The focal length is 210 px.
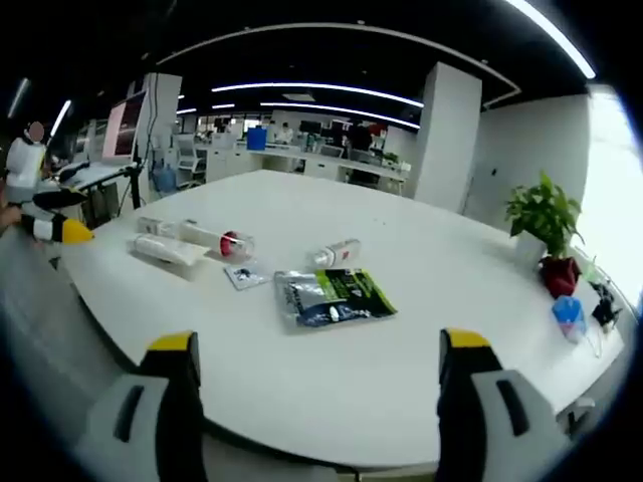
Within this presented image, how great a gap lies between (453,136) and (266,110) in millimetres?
4607

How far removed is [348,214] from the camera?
25.03 inches

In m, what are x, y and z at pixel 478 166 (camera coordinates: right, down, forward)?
(2.347, -1.089, 2.321)

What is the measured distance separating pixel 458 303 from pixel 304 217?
421mm

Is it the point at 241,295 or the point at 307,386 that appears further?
the point at 241,295

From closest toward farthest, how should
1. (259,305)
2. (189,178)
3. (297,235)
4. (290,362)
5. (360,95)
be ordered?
1. (290,362)
2. (259,305)
3. (297,235)
4. (189,178)
5. (360,95)

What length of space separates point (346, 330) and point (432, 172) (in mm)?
2638

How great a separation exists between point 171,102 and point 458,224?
5155 mm

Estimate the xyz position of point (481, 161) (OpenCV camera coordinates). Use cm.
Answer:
(235.7, -114.7, 224.0)

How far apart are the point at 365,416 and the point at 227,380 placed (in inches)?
5.13

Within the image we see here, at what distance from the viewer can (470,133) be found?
1.867 m

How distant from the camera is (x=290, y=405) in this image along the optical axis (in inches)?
5.59

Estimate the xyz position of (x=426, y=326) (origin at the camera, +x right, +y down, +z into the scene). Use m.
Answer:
(0.149, 0.121, 0.250)

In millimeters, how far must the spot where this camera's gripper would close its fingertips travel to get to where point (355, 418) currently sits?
104

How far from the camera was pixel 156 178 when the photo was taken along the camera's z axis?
8.491ft

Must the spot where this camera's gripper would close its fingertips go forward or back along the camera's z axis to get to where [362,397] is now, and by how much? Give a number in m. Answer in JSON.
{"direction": "forward", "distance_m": 0.029}

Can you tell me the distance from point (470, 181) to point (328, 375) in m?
3.363

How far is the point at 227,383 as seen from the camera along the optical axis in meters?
0.148

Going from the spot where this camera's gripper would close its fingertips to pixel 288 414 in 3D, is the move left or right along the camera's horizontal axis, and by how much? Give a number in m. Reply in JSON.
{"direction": "left", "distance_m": 0.038}

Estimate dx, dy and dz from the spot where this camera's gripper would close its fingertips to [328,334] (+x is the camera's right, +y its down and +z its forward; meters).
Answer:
(-0.002, 0.055, 0.100)

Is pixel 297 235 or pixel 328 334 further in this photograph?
pixel 297 235

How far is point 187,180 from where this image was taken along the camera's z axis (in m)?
2.944

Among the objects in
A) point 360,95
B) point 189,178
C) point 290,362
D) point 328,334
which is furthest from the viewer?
point 360,95

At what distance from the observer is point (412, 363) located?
0.195 m

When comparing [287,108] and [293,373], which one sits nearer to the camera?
[293,373]

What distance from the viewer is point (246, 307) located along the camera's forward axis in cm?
24.4

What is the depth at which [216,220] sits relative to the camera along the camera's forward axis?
461mm
